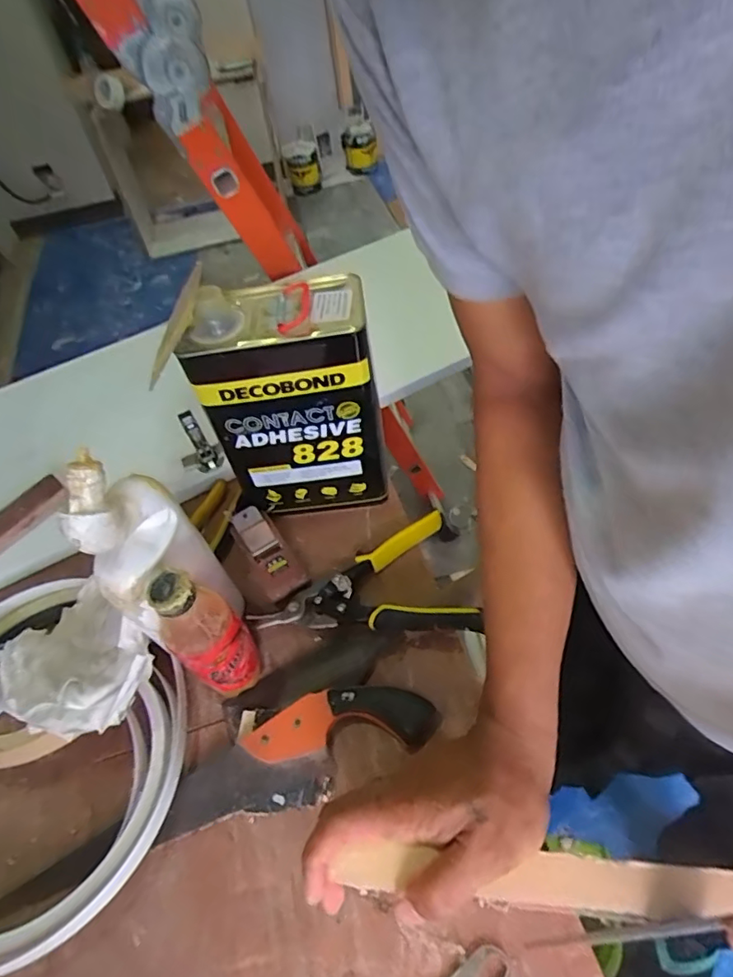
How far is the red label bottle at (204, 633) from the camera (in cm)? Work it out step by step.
Edge pixels: (154, 578), (254, 684)
Real size: about 12.4 cm
Apparent size = sqrt((254 - 154)^2 + (684 - 578)^2) = 146 px
Focal length: about 540 px
Distance = focal length * real size / apparent size = 540 * 12.4 / 146 = 45.9 cm
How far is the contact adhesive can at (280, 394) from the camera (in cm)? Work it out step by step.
Edge pixels: (277, 282), (278, 515)
Real size: about 24.0 cm
Apparent size = sqrt((278 - 277)^2 + (515 - 282)^2) = 233 px
Distance = focal length * real size / apparent size = 540 * 24.0 / 233 = 55.6 cm
